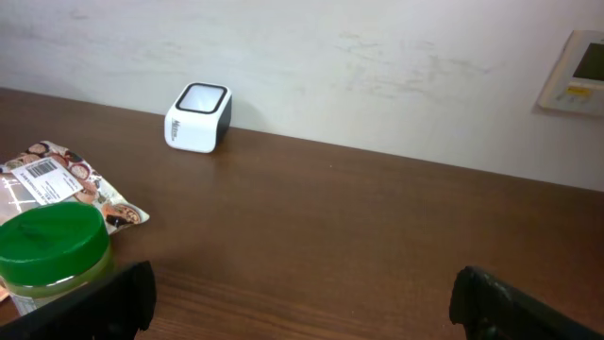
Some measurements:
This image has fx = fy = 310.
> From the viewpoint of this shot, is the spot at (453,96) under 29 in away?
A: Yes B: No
A
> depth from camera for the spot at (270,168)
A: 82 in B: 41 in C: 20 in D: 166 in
C
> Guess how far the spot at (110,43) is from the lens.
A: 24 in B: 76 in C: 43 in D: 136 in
A
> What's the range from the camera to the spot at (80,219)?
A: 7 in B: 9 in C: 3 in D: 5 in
B
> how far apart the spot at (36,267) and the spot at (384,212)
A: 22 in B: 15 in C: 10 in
B
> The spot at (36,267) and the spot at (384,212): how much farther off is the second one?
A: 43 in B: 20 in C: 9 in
C
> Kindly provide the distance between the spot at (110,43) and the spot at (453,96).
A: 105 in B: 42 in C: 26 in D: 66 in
C
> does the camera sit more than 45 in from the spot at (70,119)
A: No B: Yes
A
